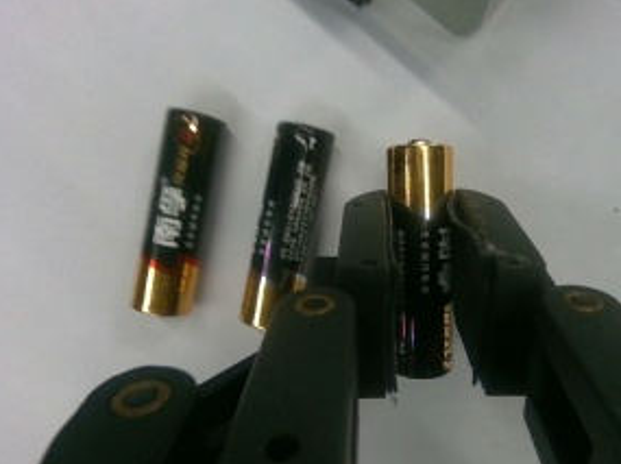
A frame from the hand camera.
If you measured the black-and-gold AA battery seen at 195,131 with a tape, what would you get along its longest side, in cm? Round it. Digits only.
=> 5
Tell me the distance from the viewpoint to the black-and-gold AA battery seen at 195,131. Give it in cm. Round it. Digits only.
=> 11
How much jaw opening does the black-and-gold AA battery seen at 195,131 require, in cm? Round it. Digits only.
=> 1
